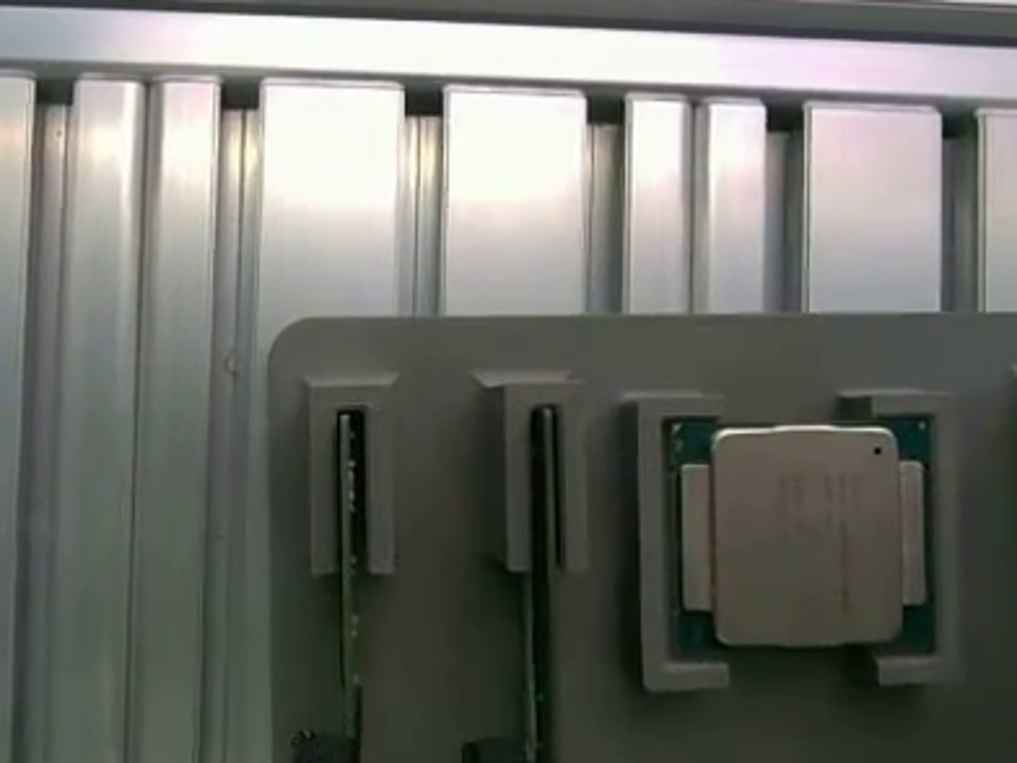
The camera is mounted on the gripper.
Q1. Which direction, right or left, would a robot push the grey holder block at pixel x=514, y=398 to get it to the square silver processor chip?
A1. Right.

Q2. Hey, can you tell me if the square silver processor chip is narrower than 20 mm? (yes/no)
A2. No.

